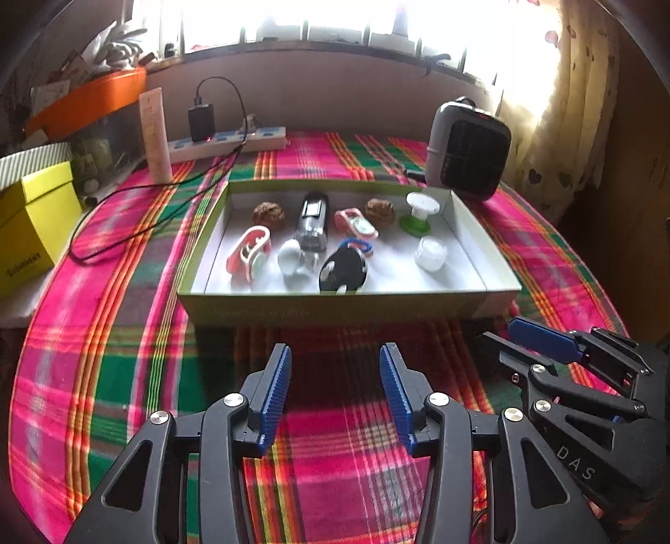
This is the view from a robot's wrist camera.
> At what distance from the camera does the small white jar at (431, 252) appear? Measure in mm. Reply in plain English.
It's 207 mm away.
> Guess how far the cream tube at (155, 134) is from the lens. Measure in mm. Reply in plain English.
Roughly 240 mm from the viewpoint.
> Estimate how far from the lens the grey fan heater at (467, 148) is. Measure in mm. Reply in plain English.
264 mm, roughly.
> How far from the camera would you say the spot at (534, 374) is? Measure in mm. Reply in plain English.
85 mm from the camera.
